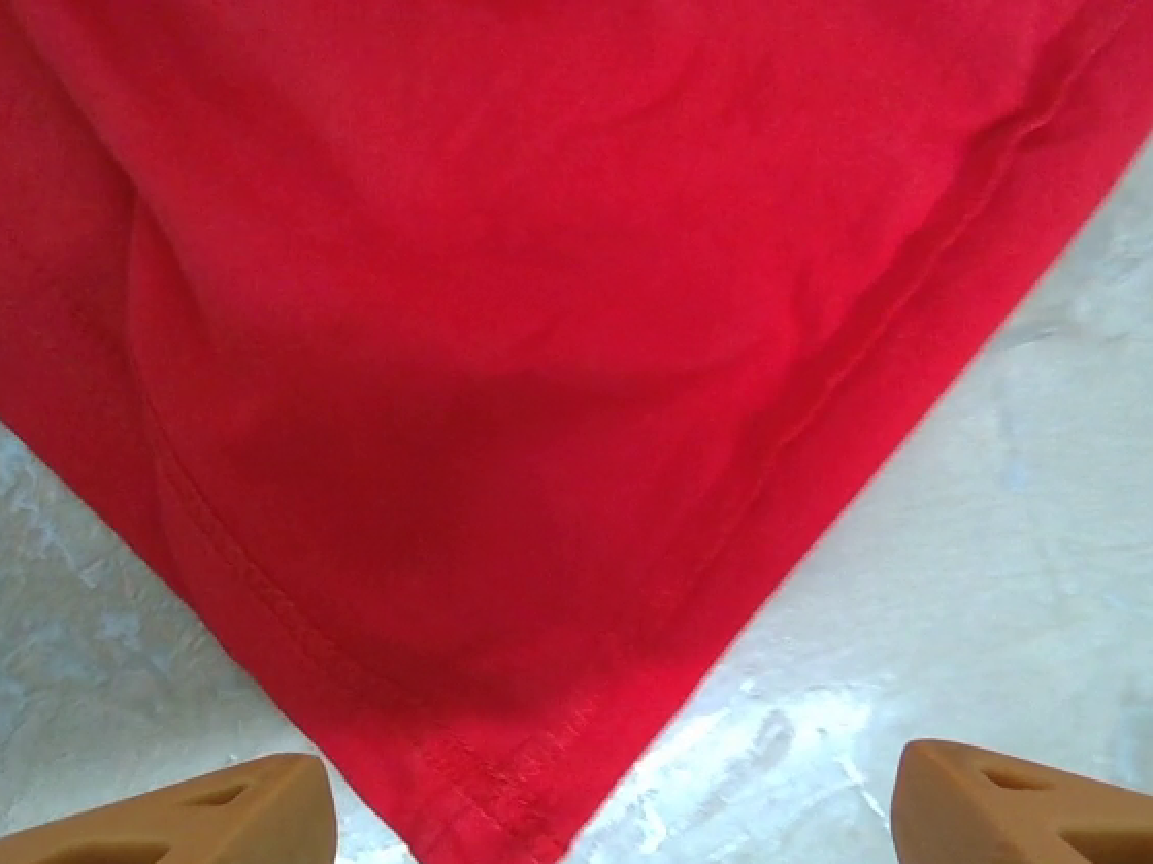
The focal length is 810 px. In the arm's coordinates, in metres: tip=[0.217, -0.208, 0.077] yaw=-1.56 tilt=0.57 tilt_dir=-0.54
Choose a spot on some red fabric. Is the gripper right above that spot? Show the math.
Red fabric: at (473, 339)
Spot straight below the gripper: (503, 678)
Gap right in the image ≈ -0.006 m
Gap up in the image ≈ 0.064 m
Image right, in the arm's axes = (cos(yaw), sin(yaw)) = (cos(-1.56), sin(-1.56)) = (0.011, -1.000)
Image up, in the arm's axes = (-sin(yaw), cos(yaw)) = (1.000, 0.011)
Move = gap right × image right + gap up × image up = -0.006 × (0.011, -1.000) + 0.064 × (1.000, 0.011) = (0.064, 0.007) m
New position = tip + move = (0.217, -0.208) + (0.064, 0.007) = (0.281, -0.201) m
Distance to move = √(0.064² + 0.007²) = 0.064 m
Lined up (within 0.02 m)? 0.064 ≥ 0.02, so no
